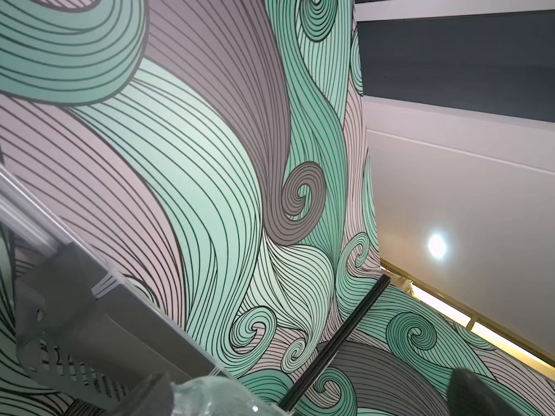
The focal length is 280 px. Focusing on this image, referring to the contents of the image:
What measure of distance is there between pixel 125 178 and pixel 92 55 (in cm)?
12.4

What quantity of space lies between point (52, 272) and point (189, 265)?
0.186 m

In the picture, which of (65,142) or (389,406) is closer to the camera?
(65,142)

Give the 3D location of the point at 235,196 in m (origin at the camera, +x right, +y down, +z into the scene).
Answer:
(-0.066, -0.016, 0.475)

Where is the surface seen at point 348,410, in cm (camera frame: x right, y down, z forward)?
(20.2, 53.4, 73.9)

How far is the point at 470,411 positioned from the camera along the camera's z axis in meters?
0.071

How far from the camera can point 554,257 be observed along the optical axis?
138.0cm

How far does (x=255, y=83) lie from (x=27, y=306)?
1.183 ft

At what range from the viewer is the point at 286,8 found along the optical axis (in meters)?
0.434

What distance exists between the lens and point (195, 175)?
0.423 metres

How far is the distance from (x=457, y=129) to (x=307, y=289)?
1367mm

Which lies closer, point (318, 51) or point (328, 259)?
point (318, 51)

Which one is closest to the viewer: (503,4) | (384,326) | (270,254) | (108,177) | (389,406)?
(108,177)

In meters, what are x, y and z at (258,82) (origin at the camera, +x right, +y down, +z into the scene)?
(-0.025, -0.177, 0.440)

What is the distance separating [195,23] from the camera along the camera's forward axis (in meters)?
0.366

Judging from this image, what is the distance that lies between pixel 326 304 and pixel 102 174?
0.621 metres

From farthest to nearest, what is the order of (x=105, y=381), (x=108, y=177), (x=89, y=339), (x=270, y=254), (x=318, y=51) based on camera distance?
(x=270, y=254) → (x=318, y=51) → (x=108, y=177) → (x=105, y=381) → (x=89, y=339)

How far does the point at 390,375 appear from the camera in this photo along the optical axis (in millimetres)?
764

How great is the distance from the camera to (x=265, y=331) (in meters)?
0.640

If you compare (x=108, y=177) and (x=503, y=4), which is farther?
(x=503, y=4)

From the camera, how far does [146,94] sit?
356mm

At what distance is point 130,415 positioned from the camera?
0.075 m

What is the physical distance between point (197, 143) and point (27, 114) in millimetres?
168
